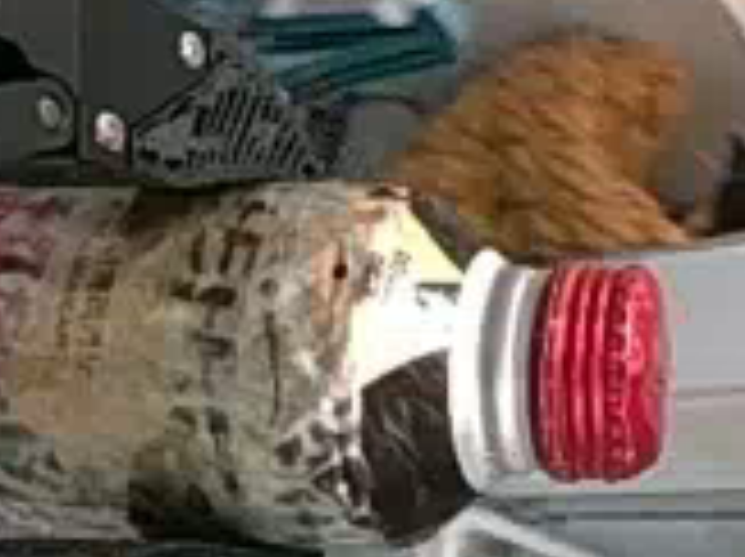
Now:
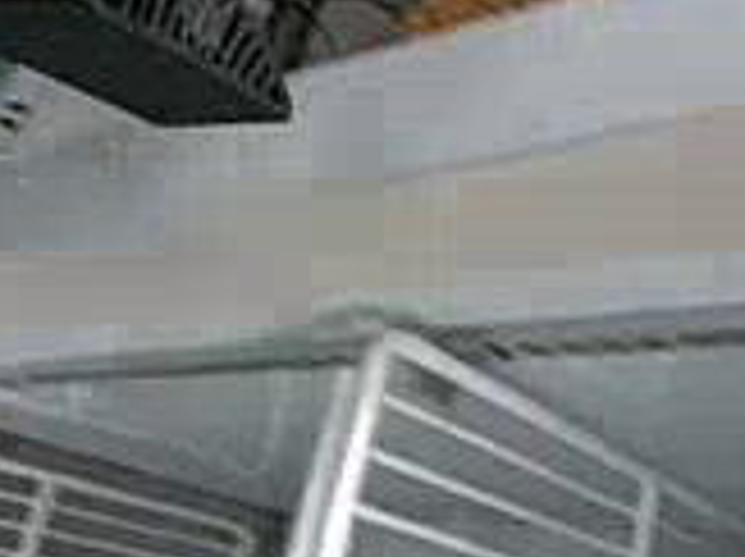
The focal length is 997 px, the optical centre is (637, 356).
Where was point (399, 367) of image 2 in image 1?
[469, 538]
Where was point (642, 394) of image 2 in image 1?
[677, 546]
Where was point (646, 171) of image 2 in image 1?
[680, 419]
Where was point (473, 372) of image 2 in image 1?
[528, 530]
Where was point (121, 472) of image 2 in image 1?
out of view
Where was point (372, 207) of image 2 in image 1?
hidden
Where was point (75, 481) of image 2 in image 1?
out of view
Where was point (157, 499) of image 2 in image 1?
out of view
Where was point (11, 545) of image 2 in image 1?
out of view
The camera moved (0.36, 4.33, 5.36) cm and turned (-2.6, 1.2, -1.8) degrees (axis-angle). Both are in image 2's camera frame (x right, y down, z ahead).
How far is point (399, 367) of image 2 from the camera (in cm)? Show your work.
Match in image 1: (469, 538)
Lens distortion: small
With the camera's turn undone = (469, 538) rotated by (2.6, -1.2, 1.8) degrees = (444, 487)
Parallax in y = 487 - 367 = 120 px
Pixels from centre = 487 - 356 = 131 px
Depth = (focal length × move down - pixels from centre × move ahead) / parallax = (997 × 4.33 - 131 × 5.36) / 120 = (4317.01 - 702.16) / 120 = 3614.85 / 120 = 30.1 cm
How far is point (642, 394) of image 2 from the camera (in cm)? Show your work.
Match in image 1: (677, 546)
Lens distortion: small
With the camera's turn undone = (677, 546) rotated by (2.6, -1.2, 1.8) degrees = (651, 500)
Parallax in y = 500 - 394 = 106 px
Pixels from centre = 500 - 356 = 144 px
Depth = (focal length × move down - pixels from centre × move ahead) / parallax = (997 × 4.33 - 144 × 5.36) / 106 = (4317.01 - 771.84) / 106 = 3545.17 / 106 = 33.4 cm
